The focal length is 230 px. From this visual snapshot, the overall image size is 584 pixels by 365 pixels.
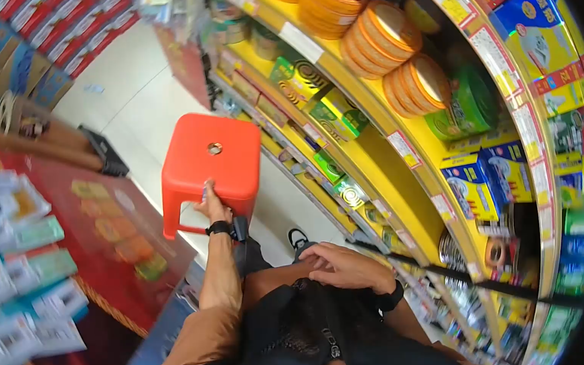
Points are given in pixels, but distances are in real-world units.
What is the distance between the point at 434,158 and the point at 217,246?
51.2 cm

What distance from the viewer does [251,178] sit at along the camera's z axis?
666 millimetres

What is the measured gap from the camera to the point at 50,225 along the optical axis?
0.946 ft

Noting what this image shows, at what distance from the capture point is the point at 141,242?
0.73m

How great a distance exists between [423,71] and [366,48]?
113 millimetres

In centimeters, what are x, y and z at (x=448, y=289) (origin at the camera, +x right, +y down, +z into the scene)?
(70.1, 45.3, 76.6)

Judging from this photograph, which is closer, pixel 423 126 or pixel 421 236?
pixel 423 126

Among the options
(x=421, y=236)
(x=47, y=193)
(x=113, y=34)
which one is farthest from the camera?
(x=113, y=34)

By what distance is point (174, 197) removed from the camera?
62.4 cm

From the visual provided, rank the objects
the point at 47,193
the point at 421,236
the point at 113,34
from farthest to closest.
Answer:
the point at 113,34 → the point at 421,236 → the point at 47,193

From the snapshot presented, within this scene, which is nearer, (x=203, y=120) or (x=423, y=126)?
(x=423, y=126)

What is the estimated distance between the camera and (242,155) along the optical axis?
68.1cm

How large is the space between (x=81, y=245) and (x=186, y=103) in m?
1.07

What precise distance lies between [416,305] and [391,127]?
4.897ft

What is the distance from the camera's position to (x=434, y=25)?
1.333 feet

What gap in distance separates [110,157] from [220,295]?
1049 millimetres

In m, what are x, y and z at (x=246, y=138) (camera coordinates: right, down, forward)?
(-0.138, -0.138, 0.709)

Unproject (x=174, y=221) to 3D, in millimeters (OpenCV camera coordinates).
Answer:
(-412, 142, 743)

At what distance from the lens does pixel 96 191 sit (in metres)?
0.66

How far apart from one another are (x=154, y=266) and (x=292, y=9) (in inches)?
34.32

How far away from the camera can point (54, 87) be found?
0.77m

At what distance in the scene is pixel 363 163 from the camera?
2.207ft
